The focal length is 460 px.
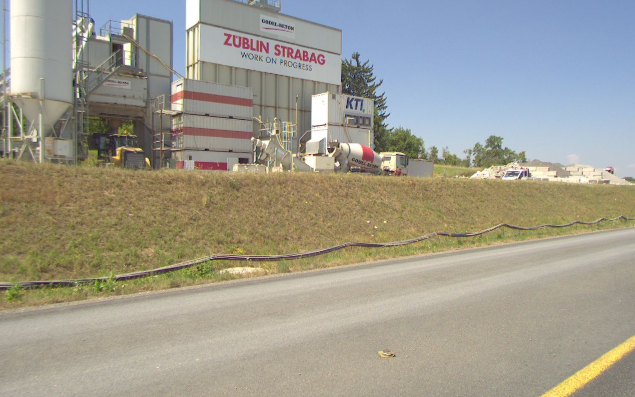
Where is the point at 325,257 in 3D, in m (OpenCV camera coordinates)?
(0.18, 1.31, 10.80)

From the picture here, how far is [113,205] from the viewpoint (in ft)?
38.5

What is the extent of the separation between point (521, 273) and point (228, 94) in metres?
31.2

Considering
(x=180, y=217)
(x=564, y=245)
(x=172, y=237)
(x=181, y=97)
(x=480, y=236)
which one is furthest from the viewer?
(x=181, y=97)

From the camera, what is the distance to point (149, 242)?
1101 cm

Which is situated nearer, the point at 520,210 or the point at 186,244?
the point at 186,244

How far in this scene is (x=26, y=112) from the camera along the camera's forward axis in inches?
919

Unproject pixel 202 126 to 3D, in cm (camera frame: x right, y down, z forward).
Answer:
(-889, -529, 3518)

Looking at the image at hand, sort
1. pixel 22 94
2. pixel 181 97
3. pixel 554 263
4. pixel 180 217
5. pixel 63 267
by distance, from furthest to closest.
1. pixel 181 97
2. pixel 22 94
3. pixel 180 217
4. pixel 554 263
5. pixel 63 267

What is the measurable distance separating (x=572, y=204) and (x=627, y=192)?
1483cm

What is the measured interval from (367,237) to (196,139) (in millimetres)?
23217

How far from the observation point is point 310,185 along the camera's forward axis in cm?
1722

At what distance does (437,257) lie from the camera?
1092 centimetres

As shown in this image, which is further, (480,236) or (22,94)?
(22,94)

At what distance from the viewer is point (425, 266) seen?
9698mm

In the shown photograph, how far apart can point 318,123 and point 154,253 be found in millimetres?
34750

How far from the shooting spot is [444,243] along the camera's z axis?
47.0 feet

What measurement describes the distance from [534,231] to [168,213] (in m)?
15.8

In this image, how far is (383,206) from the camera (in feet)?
59.3

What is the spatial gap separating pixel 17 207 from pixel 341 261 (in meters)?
7.42

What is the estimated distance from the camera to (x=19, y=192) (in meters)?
10.6

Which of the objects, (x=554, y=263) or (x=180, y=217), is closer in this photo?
(x=554, y=263)

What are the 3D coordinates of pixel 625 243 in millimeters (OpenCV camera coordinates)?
(9519, 1318, 14557)
